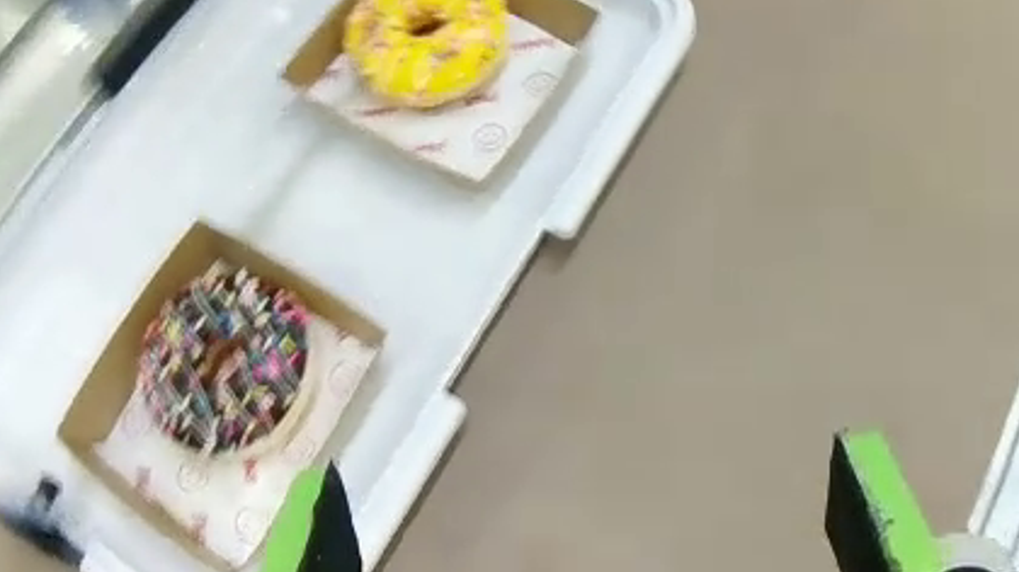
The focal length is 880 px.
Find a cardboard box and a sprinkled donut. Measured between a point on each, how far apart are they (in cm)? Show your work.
Cardboard box: at (469, 139), depth ≈ 49.3 cm
Sprinkled donut: at (226, 347), depth ≈ 40.5 cm
Difference across the image ≈ 15.4 cm
Depth difference = 49.3 - 40.5 = 8.8 cm
Distance = sqrt(difference across the image^2 + depth difference^2) = sqrt(15.4^2 + 8.8^2) = 17.7 cm
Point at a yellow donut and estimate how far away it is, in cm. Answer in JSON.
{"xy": [425, 37], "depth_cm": 48.6}
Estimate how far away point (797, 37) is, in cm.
52.3
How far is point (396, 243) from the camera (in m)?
0.467
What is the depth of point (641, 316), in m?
0.449
